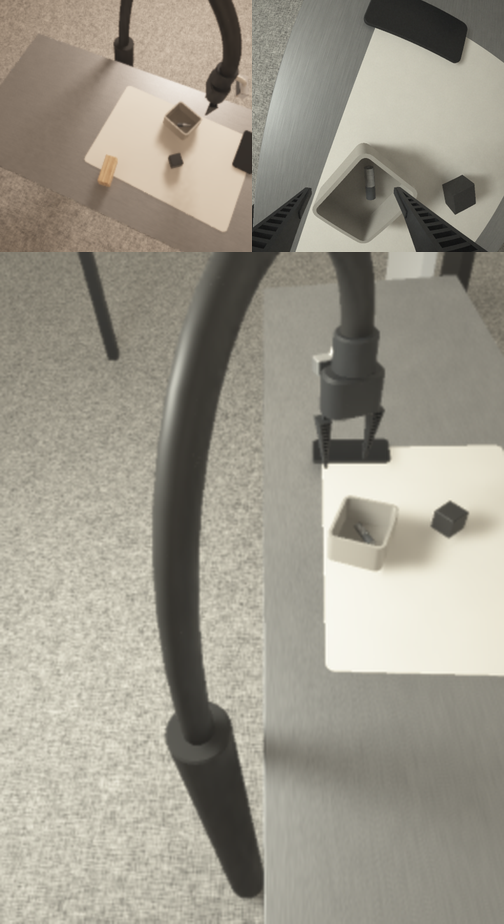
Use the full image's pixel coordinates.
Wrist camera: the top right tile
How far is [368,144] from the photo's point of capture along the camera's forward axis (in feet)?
0.856

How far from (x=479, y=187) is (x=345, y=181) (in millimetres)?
241

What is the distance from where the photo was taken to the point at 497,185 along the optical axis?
304mm

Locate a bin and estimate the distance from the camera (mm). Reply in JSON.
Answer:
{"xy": [352, 198], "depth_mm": 267}

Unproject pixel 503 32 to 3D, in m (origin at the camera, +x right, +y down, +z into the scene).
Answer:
(0.245, -0.173, 0.268)

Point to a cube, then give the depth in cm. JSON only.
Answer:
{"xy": [459, 194], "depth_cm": 24.7}

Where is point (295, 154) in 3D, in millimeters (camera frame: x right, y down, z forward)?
(-120, 43, 252)

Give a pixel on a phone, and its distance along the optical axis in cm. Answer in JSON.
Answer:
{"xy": [419, 26], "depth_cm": 23.9}

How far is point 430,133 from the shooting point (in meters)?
0.270

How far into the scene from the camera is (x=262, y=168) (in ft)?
0.813

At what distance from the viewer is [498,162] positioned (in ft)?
0.973

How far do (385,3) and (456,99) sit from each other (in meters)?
0.177

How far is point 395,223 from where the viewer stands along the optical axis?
286 mm

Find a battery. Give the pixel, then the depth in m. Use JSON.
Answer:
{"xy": [369, 183], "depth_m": 0.251}

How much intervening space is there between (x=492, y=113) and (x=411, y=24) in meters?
0.196

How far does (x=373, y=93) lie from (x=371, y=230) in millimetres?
194

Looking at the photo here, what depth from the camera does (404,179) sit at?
221 millimetres

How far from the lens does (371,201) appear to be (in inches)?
10.67
